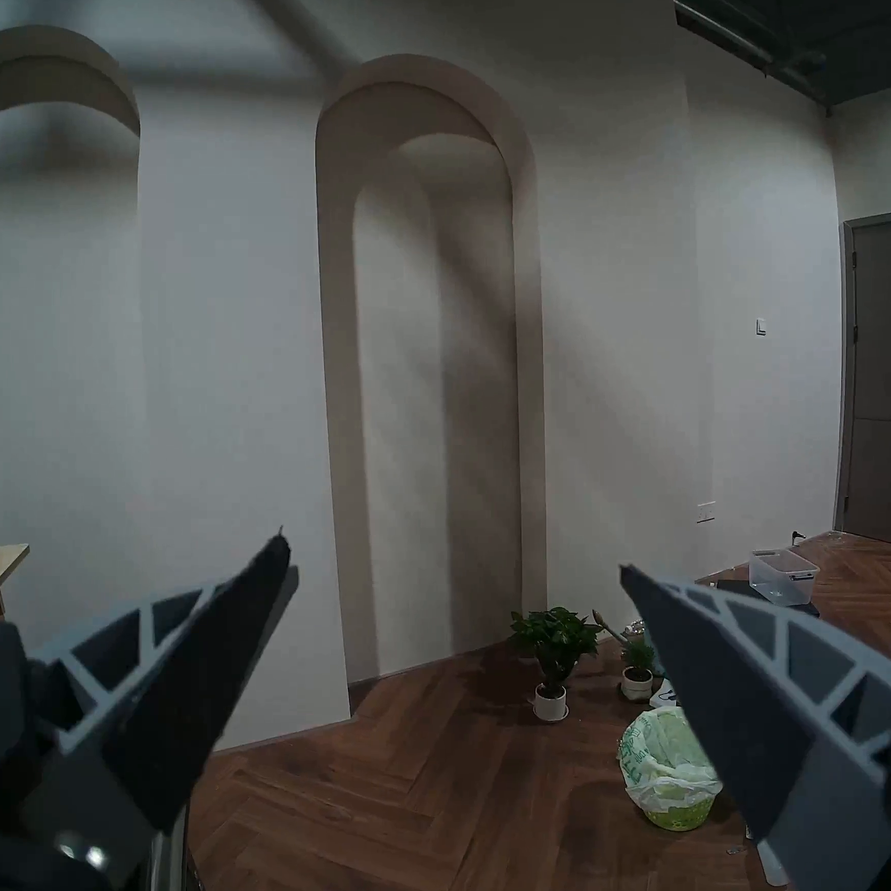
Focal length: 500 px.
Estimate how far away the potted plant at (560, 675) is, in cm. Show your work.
Physical span ≈ 35.1 cm
Edge pixels: (552, 607), (565, 715)
Span in the image = sqrt((565 - 552)^2 + (715 - 607)^2) = 109 px
Depth = focal length * physical span / span in the image = 500 * 35.1 / 109 = 161.0 cm
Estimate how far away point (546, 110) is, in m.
1.740
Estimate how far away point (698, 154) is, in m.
2.394
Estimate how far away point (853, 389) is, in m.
3.089
